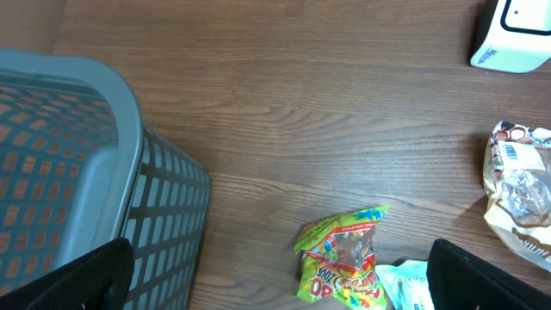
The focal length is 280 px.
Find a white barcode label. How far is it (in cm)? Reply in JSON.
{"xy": [521, 158], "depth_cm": 35.7}
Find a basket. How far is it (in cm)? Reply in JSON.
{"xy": [100, 182], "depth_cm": 47.3}
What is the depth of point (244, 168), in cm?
46.7
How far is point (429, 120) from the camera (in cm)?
43.6
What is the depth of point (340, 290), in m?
0.377
